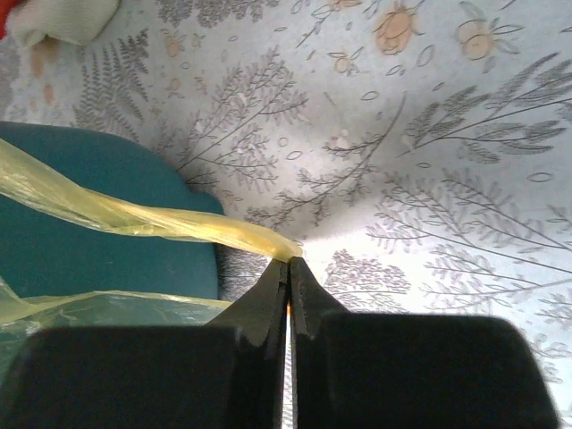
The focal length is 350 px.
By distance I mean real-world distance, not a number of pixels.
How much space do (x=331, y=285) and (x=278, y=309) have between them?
124 millimetres

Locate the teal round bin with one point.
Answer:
(108, 263)

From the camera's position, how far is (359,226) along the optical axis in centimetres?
19.2

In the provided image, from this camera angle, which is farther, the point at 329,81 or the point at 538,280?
the point at 329,81

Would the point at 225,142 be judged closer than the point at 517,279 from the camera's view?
No

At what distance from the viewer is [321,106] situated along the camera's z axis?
0.635 feet

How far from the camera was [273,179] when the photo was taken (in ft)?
0.725

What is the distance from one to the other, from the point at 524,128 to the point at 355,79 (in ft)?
0.267

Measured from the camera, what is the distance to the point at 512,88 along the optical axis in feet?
0.468

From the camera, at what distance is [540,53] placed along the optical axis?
13.6 centimetres

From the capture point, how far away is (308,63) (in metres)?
0.193

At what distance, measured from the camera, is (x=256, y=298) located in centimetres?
9.5

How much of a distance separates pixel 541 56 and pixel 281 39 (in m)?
0.129

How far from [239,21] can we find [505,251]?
0.645 ft

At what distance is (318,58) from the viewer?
18.9cm

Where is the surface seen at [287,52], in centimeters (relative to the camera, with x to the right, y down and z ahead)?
(0.0, -9.7, 19.9)

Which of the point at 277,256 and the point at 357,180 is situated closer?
the point at 277,256

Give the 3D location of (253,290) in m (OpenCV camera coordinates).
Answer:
(-0.010, 0.021, 0.103)
